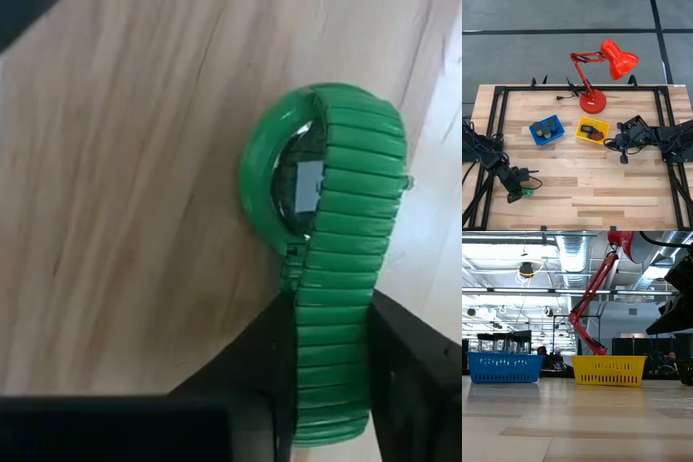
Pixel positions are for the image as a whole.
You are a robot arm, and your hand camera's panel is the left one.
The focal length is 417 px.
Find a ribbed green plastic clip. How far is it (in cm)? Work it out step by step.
Position in the image: (326, 244)
Edges: (312, 84), (356, 437)
Span in pixels = √((356 − 312)² + (437 − 84)²) = 356 px
Actual span ≈ 7.8 cm
Distance from the camera = focal length × actual span / span in pixels = 417 × 7.8 / 356 = 9.1 cm
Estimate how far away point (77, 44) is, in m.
0.080
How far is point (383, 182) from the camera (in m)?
0.086
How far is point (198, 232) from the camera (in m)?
0.100
